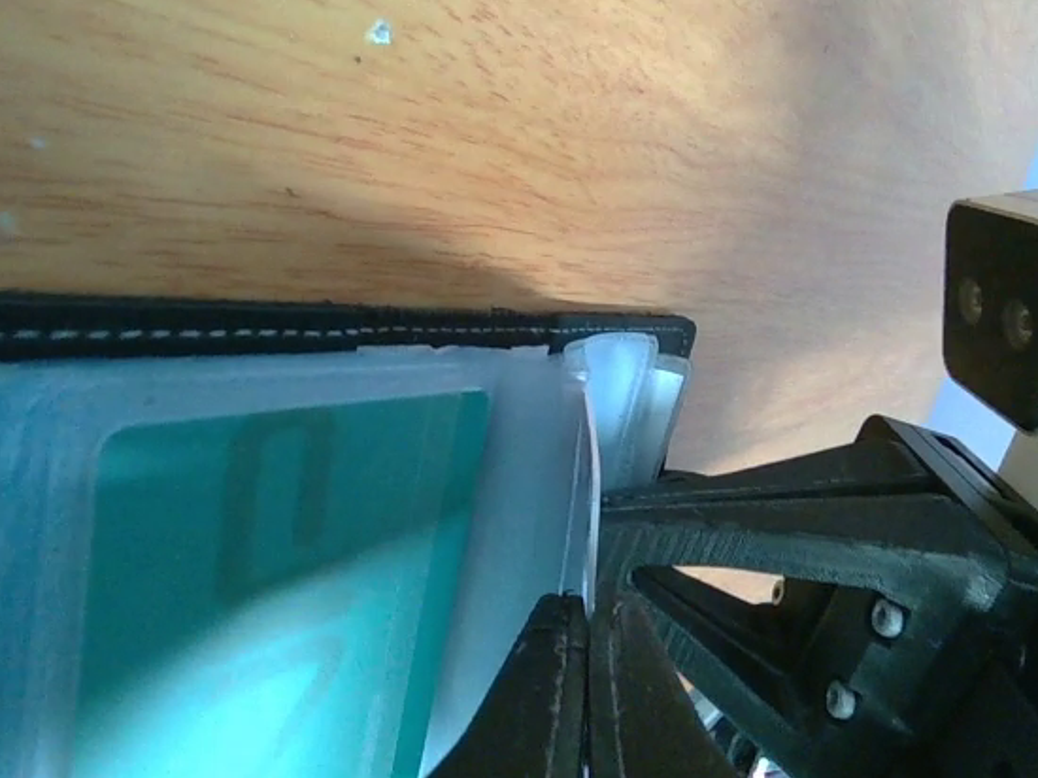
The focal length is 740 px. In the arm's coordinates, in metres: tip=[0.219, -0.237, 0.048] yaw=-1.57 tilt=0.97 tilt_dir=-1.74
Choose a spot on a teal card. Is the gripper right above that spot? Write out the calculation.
Teal card: pixel (276, 552)
Going straight down, the gripper lands at: (428, 536)
Offset right in the picture ≈ -0.022 m
Offset up in the picture ≈ 0.016 m, after correcting for the viewing angle (in raw pixels, the point is below the landing spot)
Picture right, in the arm's axes = (cos(yaw), sin(yaw)) = (cos(-1.57), sin(-1.57)) = (0.001, -1.000)
Picture up, in the arm's axes = (-sin(yaw), cos(yaw)) = (1.000, 0.001)
Move = offset right × picture right + offset up × picture up = -0.022 × (0.001, -1.000) + 0.016 × (1.000, 0.001) = (0.016, 0.022) m
New position = tip + move = (0.219, -0.237) + (0.016, 0.022) = (0.235, -0.215) m
Distance to move = √(0.016² + 0.022²) = 0.027 m
Lined up (within 0.02 m)? 0.027 ≥ 0.02, so no
